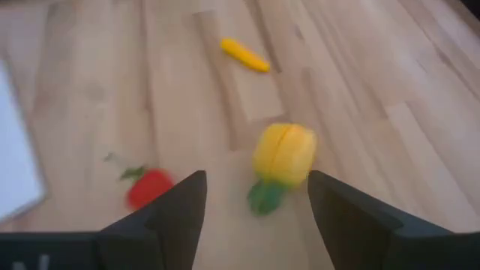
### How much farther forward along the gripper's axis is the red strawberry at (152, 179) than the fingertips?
7.9 centimetres.

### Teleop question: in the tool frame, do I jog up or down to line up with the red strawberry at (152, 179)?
Down.

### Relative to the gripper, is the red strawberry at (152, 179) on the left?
Yes.

